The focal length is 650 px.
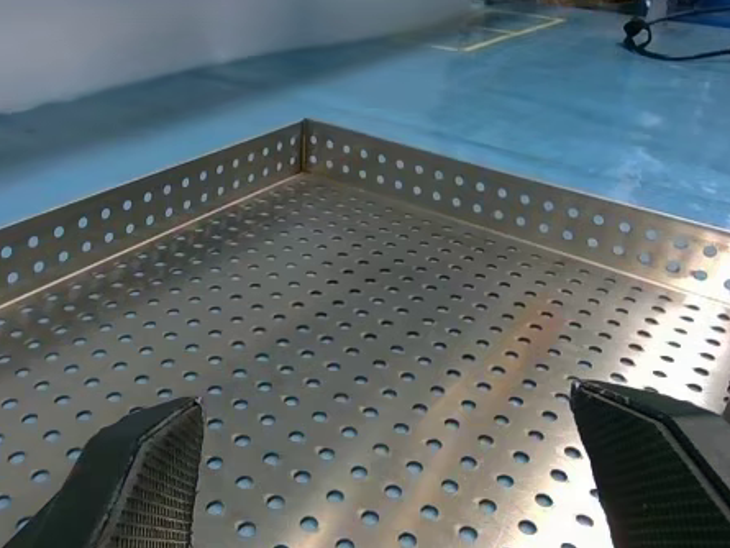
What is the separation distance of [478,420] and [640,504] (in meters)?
0.178

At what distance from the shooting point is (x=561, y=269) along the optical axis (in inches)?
14.83

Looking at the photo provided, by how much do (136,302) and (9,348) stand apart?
62 millimetres

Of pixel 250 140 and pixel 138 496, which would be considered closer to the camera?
pixel 138 496

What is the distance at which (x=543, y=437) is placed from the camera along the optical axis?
0.254 m

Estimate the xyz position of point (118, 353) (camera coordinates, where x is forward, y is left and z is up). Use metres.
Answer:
(0.280, 0.109, -0.036)

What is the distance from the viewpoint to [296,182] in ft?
1.510

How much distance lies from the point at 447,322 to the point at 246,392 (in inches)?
4.26

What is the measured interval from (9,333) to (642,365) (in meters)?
0.291

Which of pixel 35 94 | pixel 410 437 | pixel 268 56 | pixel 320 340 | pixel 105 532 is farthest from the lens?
pixel 268 56

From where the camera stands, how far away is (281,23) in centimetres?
82.5

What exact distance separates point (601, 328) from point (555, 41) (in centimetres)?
75.6

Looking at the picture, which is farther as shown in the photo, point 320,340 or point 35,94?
point 35,94

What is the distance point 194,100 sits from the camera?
24.68 inches

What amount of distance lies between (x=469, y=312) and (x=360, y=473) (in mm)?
123

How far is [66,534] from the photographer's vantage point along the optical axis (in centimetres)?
6.4

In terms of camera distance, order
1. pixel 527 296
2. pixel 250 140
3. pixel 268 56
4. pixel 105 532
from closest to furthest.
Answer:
pixel 105 532, pixel 527 296, pixel 250 140, pixel 268 56

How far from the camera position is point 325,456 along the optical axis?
238mm

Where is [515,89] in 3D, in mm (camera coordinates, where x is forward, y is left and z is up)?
(729, -163, 199)

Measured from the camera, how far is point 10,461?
8.79 inches

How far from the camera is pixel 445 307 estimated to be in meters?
0.332

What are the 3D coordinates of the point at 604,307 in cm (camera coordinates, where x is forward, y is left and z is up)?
(34.4, -12.5, -1.8)

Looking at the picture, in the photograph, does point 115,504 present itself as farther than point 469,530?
No
